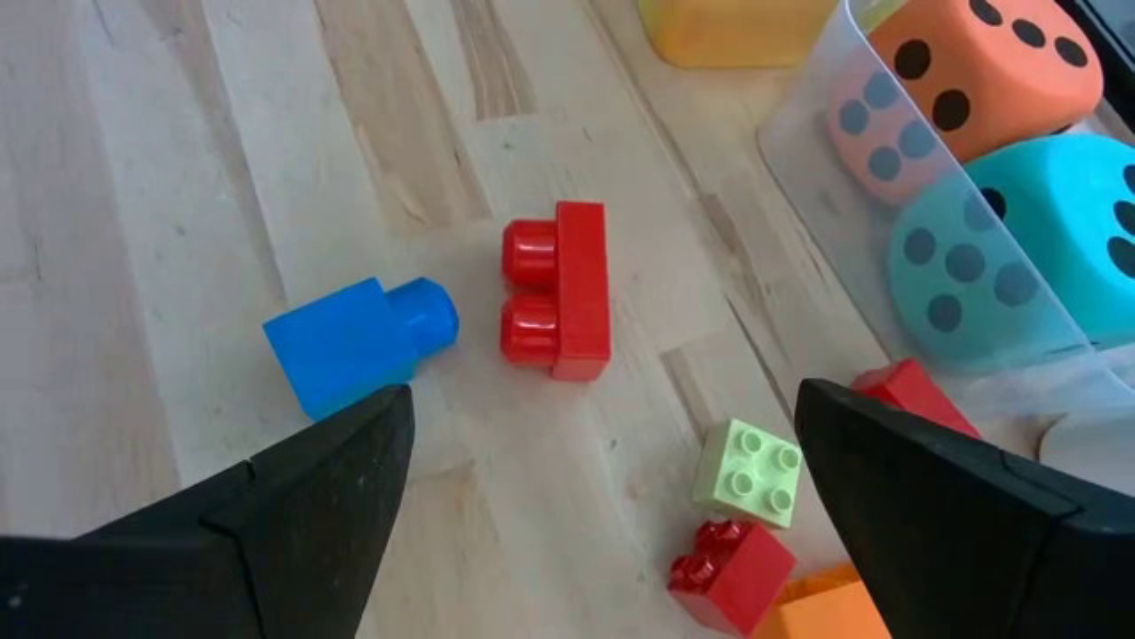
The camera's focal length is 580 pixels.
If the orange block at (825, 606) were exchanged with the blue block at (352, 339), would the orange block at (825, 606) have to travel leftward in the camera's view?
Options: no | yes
yes

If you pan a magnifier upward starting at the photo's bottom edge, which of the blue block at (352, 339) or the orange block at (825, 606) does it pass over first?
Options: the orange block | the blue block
the orange block

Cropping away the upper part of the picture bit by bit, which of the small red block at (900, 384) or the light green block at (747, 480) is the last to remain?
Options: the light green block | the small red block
the light green block

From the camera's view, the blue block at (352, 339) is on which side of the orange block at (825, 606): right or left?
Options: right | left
left

